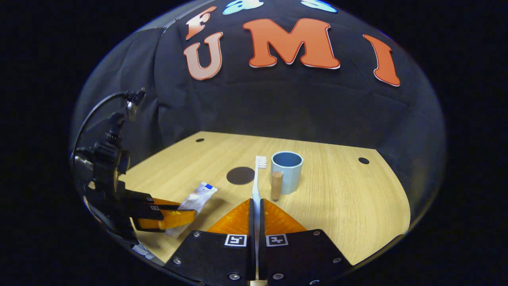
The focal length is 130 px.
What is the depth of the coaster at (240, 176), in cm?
41.8
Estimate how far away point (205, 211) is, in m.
0.257
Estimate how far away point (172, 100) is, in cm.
68.0
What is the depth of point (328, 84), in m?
0.391
